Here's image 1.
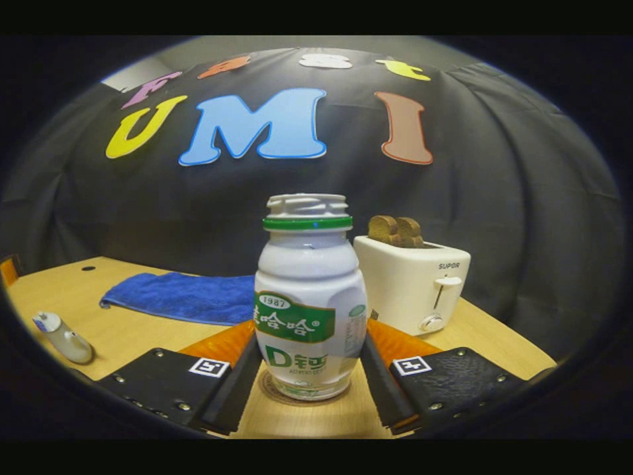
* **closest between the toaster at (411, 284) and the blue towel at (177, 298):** The toaster
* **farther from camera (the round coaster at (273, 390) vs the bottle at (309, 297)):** The round coaster
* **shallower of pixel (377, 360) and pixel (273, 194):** Pixel (377, 360)
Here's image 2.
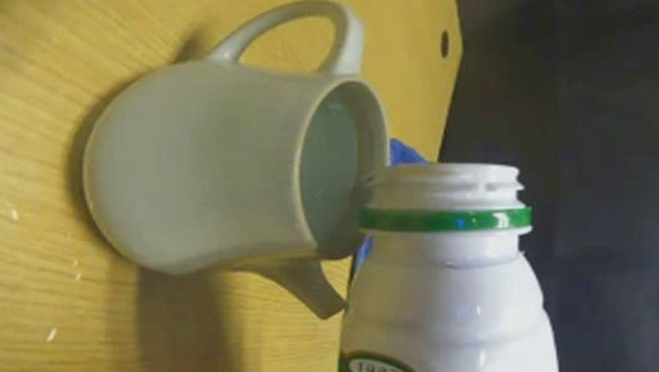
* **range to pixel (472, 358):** 2.7 inches
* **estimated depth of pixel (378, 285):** 3.3 inches
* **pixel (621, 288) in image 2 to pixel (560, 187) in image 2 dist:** 7.1 inches
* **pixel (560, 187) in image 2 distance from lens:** 18.3 inches
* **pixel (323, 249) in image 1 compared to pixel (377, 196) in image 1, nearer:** Pixel (323, 249) in image 1
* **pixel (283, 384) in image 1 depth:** 3.8 inches
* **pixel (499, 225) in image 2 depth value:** 3.1 inches
